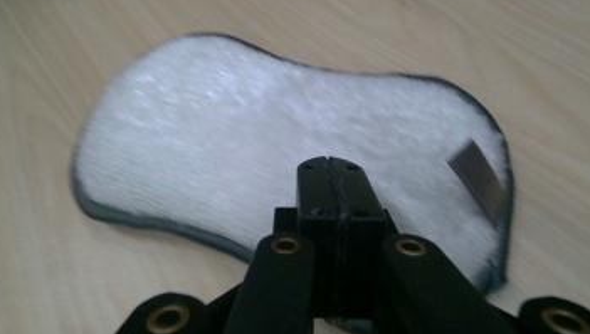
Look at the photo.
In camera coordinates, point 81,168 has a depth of 15.6 centimeters.
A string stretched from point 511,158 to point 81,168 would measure 17.6 centimeters.
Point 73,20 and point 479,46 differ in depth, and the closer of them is point 479,46.
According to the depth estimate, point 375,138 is 13.3 centimeters from the camera.
